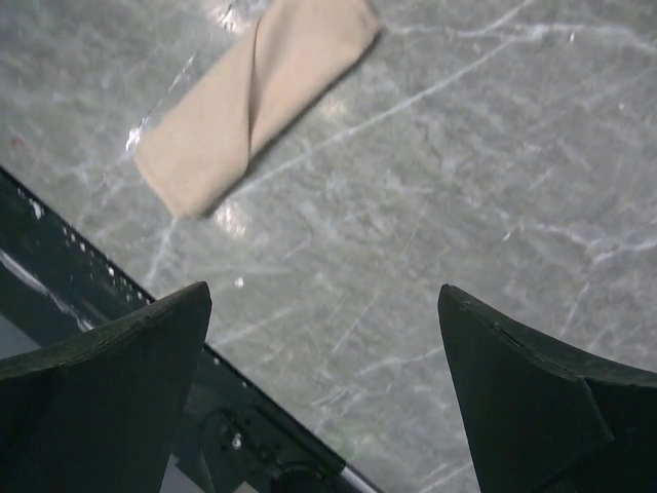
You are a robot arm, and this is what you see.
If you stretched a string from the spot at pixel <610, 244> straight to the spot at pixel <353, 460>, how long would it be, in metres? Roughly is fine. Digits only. 0.33
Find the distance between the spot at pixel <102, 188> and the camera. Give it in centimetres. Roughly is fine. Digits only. 40
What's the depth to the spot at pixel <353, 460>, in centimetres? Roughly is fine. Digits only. 42
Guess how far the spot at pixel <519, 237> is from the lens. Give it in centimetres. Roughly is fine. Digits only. 38
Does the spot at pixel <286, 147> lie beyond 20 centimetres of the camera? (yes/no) yes
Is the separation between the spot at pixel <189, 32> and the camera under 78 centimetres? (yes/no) yes
